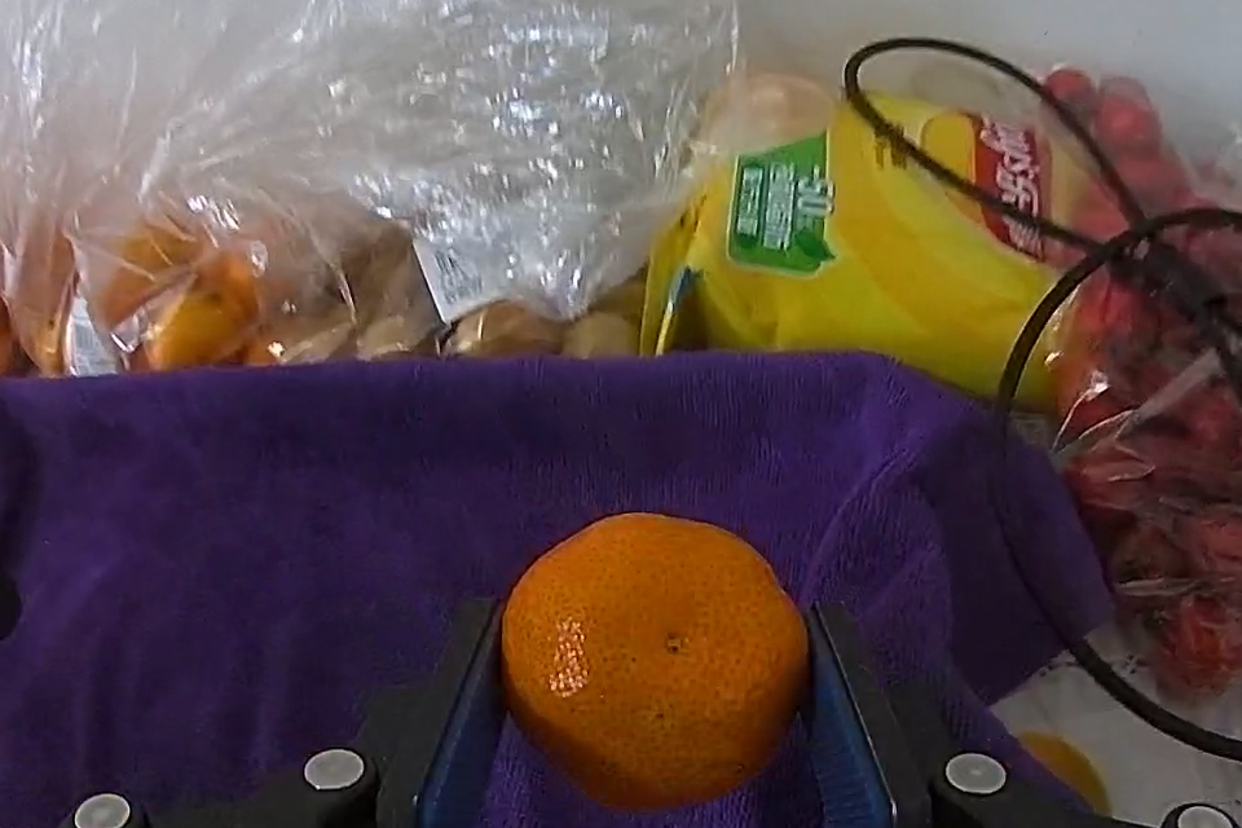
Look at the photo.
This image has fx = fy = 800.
> If the photo were cut vertically halfway between the round orange mandarin at pixel x=656, y=659 and the yellow snack packet at pixel x=873, y=238, would the round orange mandarin at pixel x=656, y=659 be on the right or left piece?
left
> Does moving the round orange mandarin at pixel x=656, y=659 a short way to the left in the image take it farther from the yellow snack packet at pixel x=873, y=238?
yes
